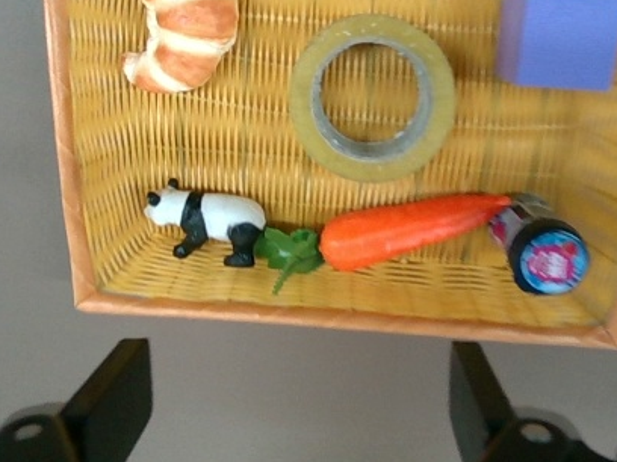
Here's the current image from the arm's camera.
Question: Looking at the picture, what's the actual width of the tape?
Answer: 108 millimeters

Question: what is distance of the tape to the camera
Answer: 395 millimeters

